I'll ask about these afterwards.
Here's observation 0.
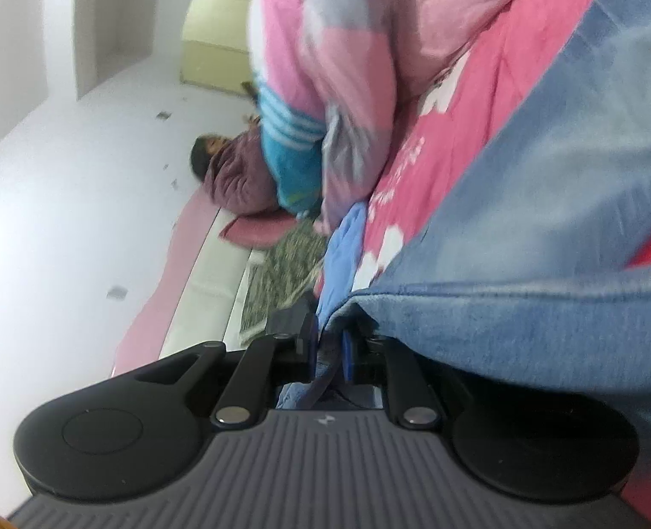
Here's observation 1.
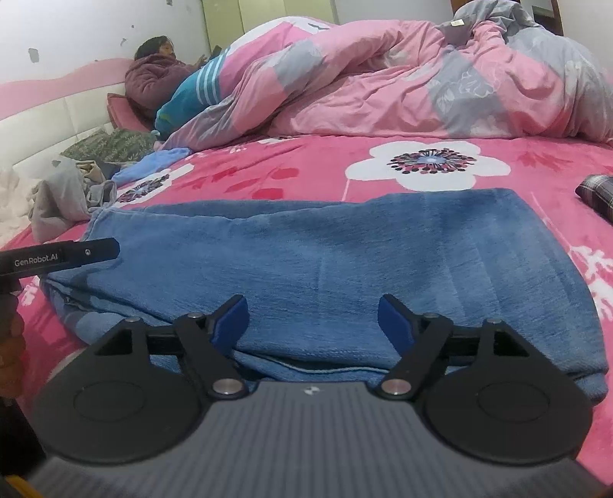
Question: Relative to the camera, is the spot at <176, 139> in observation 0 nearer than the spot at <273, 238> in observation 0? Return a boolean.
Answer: false

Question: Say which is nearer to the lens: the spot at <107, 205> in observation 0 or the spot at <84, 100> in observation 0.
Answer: the spot at <107, 205> in observation 0

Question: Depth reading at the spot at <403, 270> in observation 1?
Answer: approximately 0.17 m

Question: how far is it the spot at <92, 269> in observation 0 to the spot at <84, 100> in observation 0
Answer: approximately 1.47 m

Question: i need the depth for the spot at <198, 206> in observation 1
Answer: approximately 0.28 m

